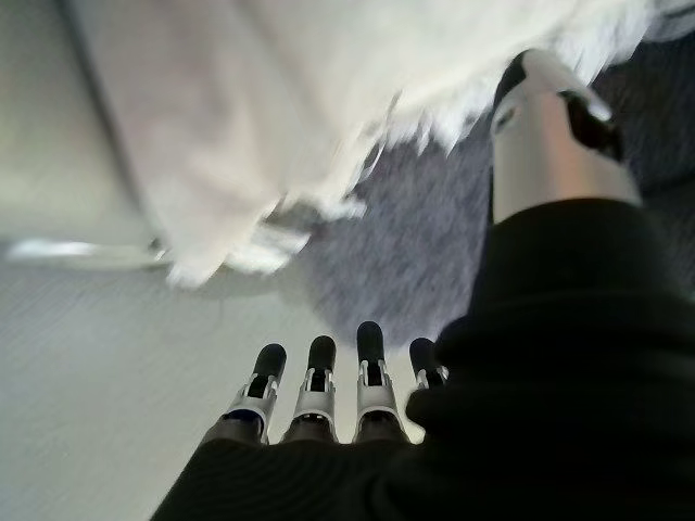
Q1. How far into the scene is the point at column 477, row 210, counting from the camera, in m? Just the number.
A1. 0.259

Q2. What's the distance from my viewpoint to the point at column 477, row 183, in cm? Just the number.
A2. 25.4

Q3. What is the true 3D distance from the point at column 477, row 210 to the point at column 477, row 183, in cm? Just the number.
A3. 2.0

